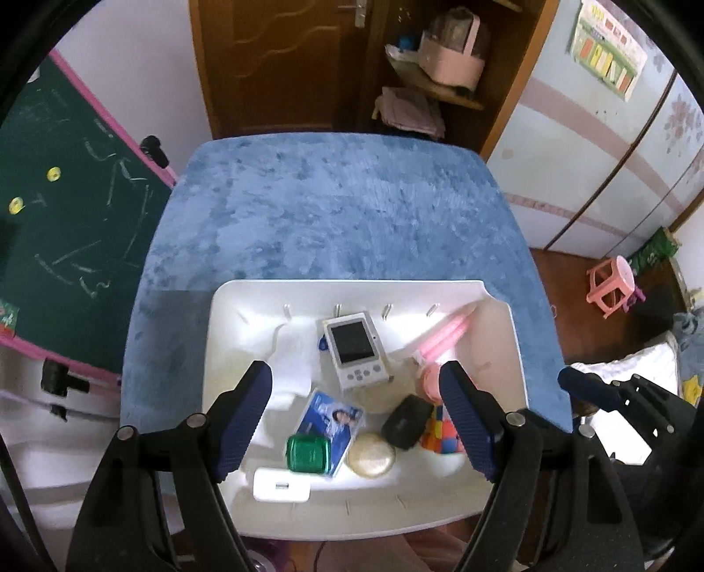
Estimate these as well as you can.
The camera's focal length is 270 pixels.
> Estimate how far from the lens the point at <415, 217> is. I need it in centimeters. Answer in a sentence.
The camera sees the point at <415, 217> at a depth of 41.5 centimeters.
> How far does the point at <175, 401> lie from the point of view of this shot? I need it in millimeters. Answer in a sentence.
From the lens, the point at <175, 401> is about 260 millimeters away.
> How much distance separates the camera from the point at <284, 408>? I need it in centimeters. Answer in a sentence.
From the viewpoint of this photo, the point at <284, 408> is 27.7 centimeters away.
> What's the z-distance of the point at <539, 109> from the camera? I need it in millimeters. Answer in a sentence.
Seen from the camera, the point at <539, 109> lies at a depth of 570 millimeters.
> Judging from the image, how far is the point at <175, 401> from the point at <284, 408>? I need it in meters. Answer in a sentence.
distance from the point at <175, 401> to the point at <284, 408> is roughly 0.142 meters
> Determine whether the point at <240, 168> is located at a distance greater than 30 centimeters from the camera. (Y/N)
Y
